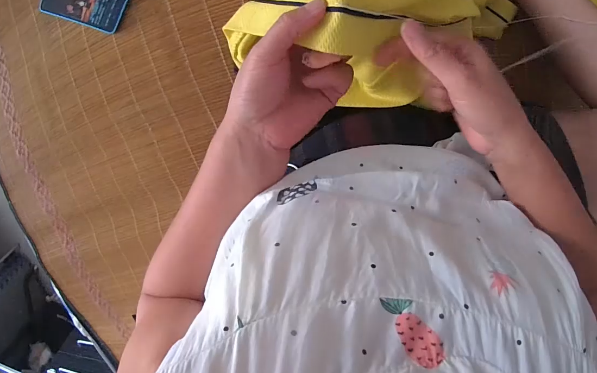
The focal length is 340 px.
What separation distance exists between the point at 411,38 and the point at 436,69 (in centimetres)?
2.5

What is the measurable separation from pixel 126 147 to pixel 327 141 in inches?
12.96

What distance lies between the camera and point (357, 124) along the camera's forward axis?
0.313m

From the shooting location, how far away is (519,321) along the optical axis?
0.138m

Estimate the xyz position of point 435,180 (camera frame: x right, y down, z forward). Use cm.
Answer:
(10.1, -0.7, 23.5)

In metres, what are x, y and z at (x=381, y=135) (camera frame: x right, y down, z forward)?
(0.075, -0.047, 0.298)

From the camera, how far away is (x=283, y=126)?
0.786 feet

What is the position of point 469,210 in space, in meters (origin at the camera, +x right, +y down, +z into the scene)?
(0.128, 0.014, 0.229)

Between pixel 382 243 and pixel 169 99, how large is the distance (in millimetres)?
386

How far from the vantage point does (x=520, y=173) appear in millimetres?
214

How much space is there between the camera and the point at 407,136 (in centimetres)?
29.3

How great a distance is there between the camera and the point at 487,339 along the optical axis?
138 millimetres

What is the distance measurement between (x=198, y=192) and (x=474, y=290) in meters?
0.207

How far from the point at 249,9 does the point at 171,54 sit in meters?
0.201

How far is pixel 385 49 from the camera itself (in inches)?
9.04

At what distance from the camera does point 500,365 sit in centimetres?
12.8

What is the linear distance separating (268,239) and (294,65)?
122 mm

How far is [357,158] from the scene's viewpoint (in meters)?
0.278
